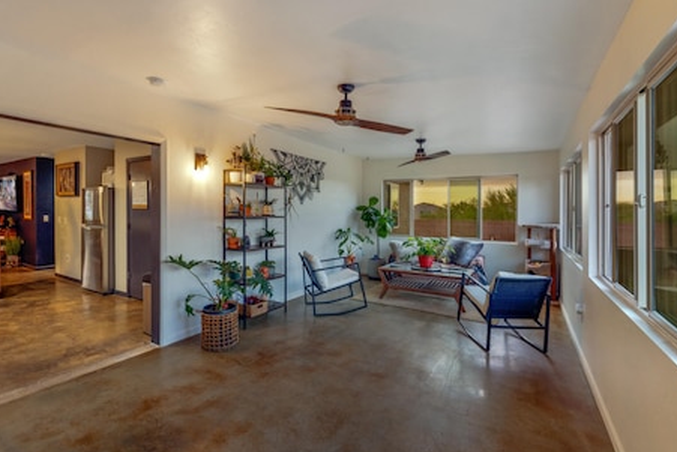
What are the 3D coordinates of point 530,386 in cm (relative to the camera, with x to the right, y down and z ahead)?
(147, 124, 303)

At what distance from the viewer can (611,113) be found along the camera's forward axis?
2.69 meters

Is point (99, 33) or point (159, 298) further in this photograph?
point (159, 298)

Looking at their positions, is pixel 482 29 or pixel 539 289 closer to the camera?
pixel 482 29

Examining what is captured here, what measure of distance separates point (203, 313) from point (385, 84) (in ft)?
8.89

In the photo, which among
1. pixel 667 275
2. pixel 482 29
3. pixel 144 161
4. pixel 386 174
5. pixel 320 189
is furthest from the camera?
pixel 386 174

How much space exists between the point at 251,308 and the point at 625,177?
12.0 ft

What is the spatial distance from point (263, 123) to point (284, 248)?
177 centimetres

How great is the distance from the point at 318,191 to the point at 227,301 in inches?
112

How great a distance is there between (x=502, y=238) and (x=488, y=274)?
710 millimetres

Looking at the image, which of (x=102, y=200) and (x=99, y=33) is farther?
(x=102, y=200)

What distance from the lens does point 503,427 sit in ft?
8.09

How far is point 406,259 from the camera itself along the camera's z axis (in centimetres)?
657

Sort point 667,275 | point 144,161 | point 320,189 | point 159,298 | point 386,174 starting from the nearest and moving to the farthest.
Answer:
point 667,275 < point 159,298 < point 144,161 < point 320,189 < point 386,174

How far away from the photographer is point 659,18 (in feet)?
5.26

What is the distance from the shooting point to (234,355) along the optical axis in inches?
135

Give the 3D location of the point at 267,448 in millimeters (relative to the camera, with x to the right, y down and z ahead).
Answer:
(-418, 1272, 2145)

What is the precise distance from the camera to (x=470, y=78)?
120 inches

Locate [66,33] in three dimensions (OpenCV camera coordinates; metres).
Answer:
(-1.72, -1.22, 2.15)

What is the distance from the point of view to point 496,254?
6.82 m

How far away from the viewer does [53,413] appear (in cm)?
235

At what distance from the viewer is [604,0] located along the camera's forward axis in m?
1.94

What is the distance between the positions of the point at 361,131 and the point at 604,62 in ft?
9.04
